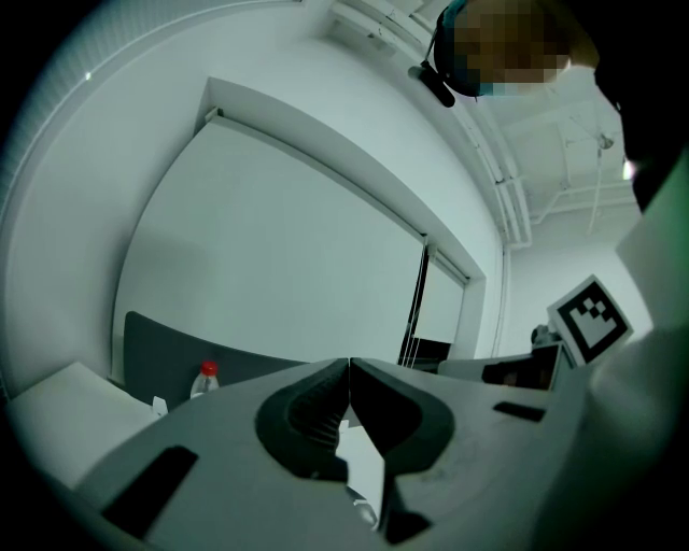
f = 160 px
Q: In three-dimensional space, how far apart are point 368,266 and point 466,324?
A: Roughly 1.210 m in a straight line.
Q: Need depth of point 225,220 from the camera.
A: Roughly 0.435 m from the viewpoint.
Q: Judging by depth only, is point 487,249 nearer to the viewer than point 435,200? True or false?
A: False.
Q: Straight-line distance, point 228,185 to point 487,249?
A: Roughly 1.969 m in a straight line.
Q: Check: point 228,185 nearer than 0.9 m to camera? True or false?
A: True.
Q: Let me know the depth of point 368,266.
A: Depth: 0.705 m.
